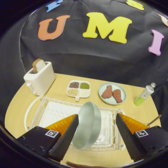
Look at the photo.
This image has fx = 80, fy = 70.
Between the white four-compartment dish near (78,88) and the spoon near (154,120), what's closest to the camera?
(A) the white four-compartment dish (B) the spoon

(B)

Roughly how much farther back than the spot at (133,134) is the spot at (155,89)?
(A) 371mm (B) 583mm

(B)

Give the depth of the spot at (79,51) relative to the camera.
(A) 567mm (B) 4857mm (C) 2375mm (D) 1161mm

(A)

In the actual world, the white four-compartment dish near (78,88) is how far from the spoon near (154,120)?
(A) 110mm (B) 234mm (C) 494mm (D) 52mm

(C)

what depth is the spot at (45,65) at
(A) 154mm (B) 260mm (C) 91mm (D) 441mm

(D)

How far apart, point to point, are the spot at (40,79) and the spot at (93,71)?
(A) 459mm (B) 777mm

(A)

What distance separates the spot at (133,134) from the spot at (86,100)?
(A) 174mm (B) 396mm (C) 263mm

(B)

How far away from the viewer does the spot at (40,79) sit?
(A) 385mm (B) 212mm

(A)

